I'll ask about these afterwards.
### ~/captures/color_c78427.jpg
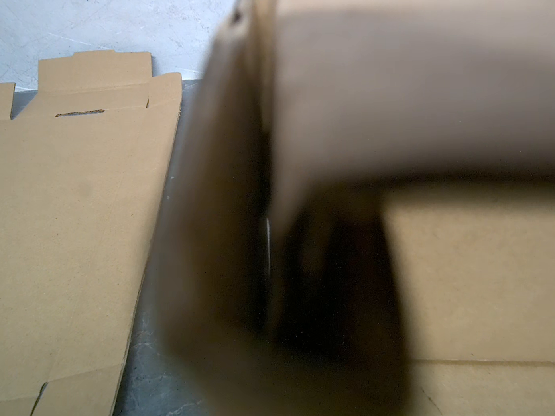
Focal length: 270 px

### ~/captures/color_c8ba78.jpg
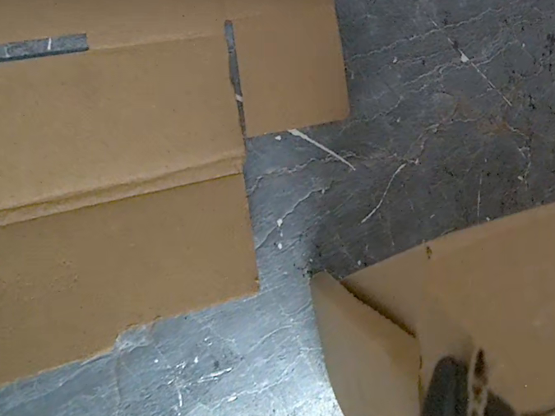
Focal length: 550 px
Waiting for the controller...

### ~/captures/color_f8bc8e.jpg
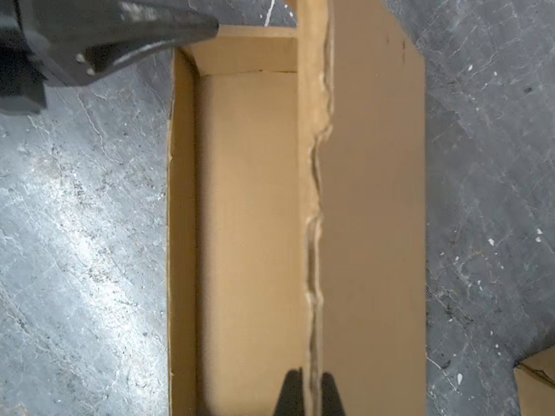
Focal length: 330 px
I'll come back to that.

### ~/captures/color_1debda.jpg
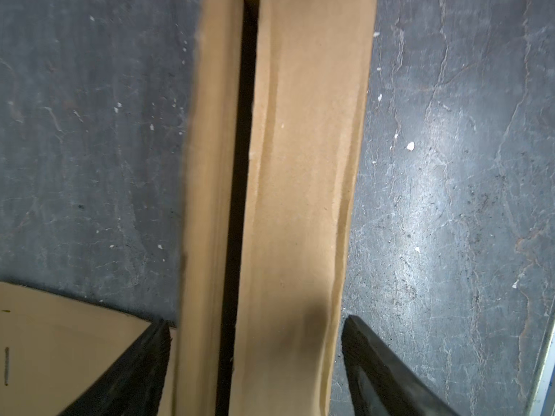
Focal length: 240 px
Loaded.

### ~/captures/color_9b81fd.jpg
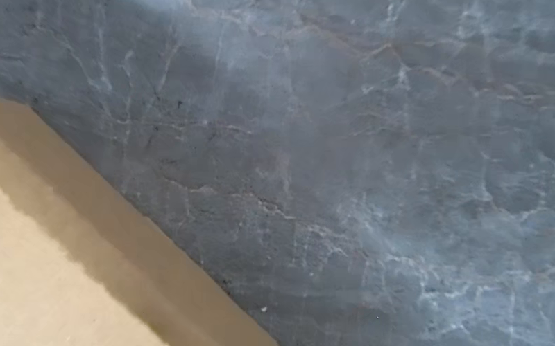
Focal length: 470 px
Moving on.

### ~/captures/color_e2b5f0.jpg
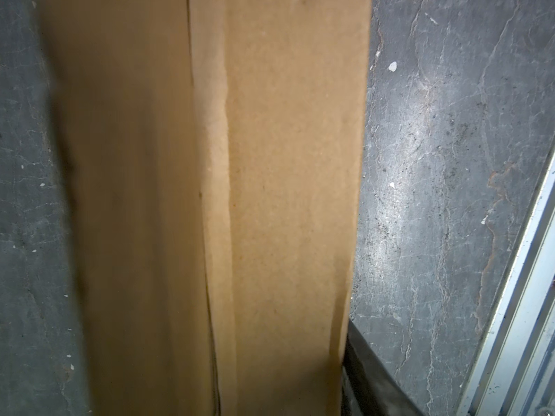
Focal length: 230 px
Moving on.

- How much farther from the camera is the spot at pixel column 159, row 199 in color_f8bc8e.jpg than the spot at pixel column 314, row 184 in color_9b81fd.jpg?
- 11.5 centimeters.
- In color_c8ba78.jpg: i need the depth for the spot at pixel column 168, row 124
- 25.5 centimeters.
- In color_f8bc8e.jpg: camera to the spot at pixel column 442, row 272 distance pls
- 29.4 centimeters.
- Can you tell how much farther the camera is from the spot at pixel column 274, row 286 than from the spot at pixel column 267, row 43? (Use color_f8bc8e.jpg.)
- 4.1 centimeters.
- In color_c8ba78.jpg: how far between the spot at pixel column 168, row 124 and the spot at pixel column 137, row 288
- 6.0 centimeters.
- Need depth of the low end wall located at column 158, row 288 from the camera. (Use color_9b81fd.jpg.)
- 9.9 centimeters.
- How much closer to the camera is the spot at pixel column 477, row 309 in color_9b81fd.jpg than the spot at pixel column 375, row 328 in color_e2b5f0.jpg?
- 7.4 centimeters.
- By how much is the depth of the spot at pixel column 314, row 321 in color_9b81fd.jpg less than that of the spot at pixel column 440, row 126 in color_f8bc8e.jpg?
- 12.6 centimeters.
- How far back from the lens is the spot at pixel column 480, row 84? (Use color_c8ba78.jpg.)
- 26.8 centimeters.
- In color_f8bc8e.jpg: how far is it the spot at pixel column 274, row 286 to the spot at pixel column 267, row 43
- 17.0 centimeters.
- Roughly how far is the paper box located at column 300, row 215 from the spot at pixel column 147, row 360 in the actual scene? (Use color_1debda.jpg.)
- 7.4 centimeters.
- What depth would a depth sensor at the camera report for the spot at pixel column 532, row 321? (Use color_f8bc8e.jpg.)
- 30.4 centimeters.
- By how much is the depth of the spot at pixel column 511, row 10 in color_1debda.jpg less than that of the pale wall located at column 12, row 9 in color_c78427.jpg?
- 8.3 centimeters.
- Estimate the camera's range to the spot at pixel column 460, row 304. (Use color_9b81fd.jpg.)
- 17.3 centimeters.
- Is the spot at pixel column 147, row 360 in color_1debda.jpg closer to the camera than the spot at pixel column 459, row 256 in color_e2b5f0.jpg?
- Yes.
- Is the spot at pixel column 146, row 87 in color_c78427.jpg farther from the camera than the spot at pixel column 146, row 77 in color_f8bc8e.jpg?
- Yes.
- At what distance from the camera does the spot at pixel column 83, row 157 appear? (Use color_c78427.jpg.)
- 26.3 centimeters.
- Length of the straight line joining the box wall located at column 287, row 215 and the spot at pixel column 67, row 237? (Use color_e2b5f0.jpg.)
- 30.1 centimeters.
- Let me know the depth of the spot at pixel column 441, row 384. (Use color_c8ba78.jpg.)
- 8.8 centimeters.
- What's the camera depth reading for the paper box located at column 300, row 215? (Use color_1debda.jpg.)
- 10.7 centimeters.
